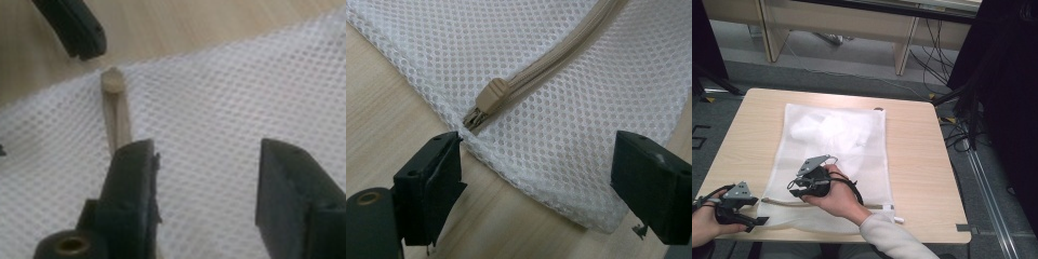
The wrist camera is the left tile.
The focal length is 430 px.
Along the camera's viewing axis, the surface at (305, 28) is 220 mm out.
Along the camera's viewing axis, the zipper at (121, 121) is 196 mm out.
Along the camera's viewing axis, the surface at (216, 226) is 167 mm out.
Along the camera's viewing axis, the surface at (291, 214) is 79 mm out.
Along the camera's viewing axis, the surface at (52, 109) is 204 mm out.
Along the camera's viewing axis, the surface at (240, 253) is 159 mm out.
